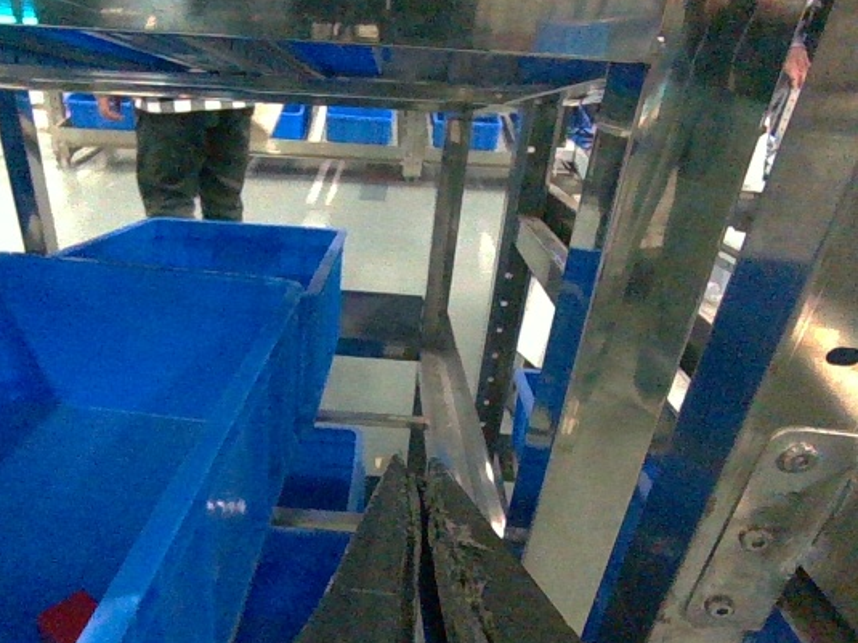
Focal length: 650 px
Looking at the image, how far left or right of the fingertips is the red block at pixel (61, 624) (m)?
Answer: 0.194 metres left
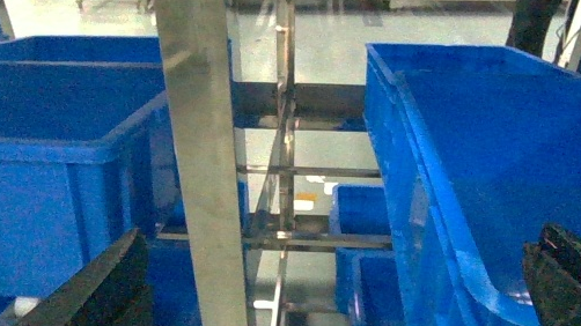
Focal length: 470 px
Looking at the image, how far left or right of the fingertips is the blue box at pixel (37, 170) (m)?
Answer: 0.238 metres left
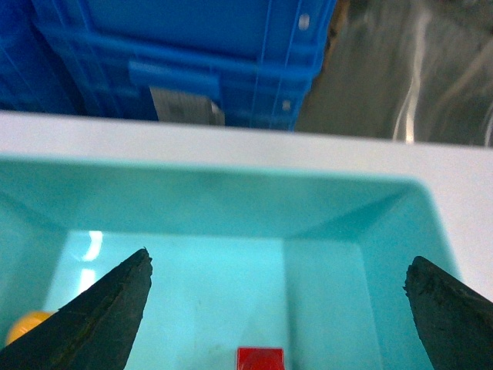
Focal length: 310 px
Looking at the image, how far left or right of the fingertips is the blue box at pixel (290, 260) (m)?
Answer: 0.023 metres right
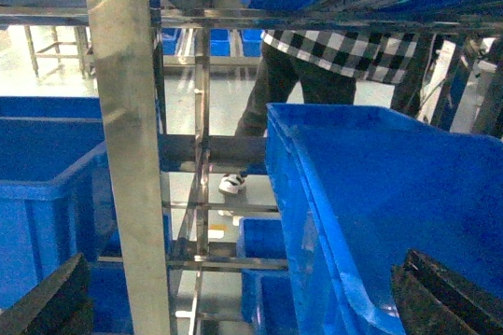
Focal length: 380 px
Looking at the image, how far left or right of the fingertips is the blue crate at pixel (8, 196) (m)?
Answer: 0.222 metres left
